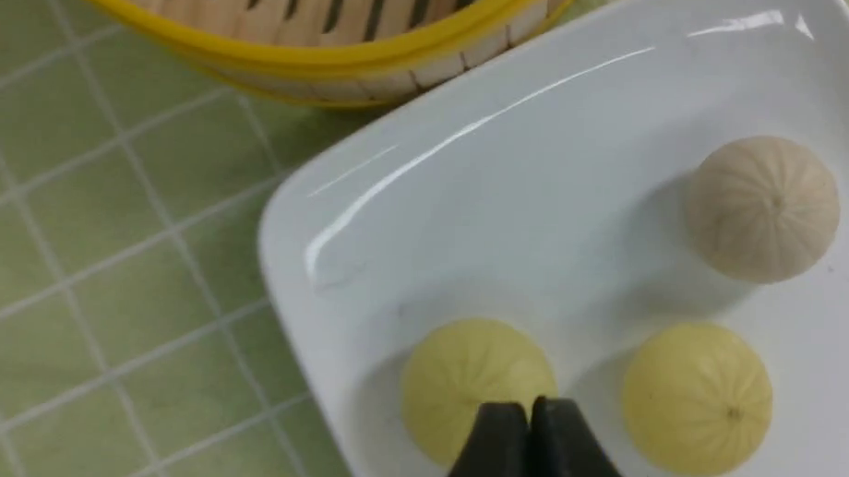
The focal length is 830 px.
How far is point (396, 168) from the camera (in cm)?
31.1
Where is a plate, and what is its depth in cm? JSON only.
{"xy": [540, 205], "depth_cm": 31.9}
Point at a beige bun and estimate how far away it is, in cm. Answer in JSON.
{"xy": [762, 208], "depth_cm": 27.8}
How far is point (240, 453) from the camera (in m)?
0.327
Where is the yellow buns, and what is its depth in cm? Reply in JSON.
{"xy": [471, 376], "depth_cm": 28.4}
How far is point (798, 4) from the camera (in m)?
0.327
